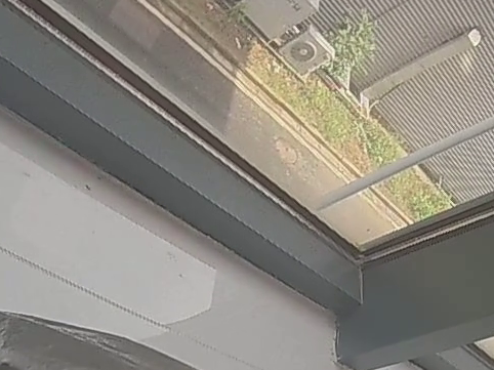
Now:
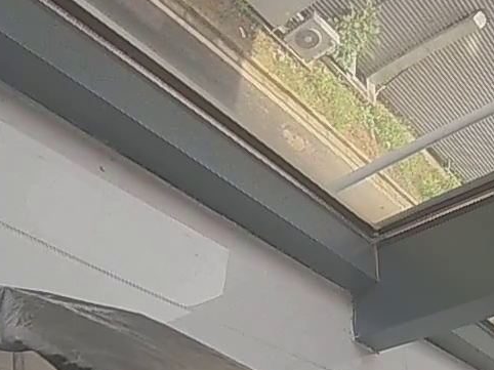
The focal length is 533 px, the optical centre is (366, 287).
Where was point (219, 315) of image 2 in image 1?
[204, 335]
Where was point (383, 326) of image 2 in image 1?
[367, 348]
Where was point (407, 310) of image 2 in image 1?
[392, 331]
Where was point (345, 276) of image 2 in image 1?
[330, 297]
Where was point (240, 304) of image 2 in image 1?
[224, 325]
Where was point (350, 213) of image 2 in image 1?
[334, 235]
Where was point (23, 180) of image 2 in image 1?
[8, 197]
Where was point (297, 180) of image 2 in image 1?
[285, 200]
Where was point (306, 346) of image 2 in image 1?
[290, 367]
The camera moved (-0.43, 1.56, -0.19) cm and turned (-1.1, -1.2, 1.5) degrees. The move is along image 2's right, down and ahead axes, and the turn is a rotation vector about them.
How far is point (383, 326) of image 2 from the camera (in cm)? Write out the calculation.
Same point in image 1: (367, 348)
Lens distortion: small
With the camera's turn undone = (367, 348) rotated by (1.1, 1.2, -1.5) degrees = (380, 337)
Disparity in y = 337 − 326 = 11 px
Pixels from centre = 337 − 287 = 50 px
Depth = (focal length × move down − pixels from centre × move ahead) ÷ disparity = (533 × 1.56 − 50 × (-0.19)) ÷ 11 = (831.48 − (-9.5)) ÷ 11 = 840.98 ÷ 11 = 76.5 cm
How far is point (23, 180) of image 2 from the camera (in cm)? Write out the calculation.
Same point in image 1: (8, 197)
Lens distortion: too large to triangulate
Depth ≈ 42.4 cm
